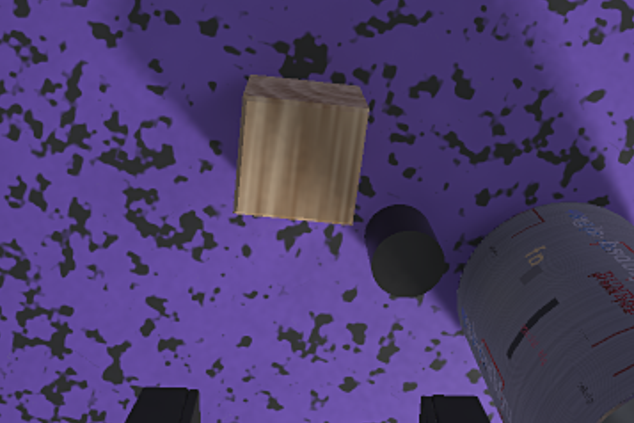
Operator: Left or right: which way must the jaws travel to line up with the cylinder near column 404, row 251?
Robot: Pretty sure it's right.
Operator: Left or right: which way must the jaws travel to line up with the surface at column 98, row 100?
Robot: Pretty sure it's left.
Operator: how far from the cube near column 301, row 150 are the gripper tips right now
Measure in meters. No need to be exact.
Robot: Distance is 0.10 m.
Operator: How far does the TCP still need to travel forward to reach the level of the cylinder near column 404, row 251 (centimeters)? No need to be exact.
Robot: About 11 cm along the axis.
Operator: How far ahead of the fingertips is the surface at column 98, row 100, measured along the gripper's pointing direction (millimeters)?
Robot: That'd be 132 mm.
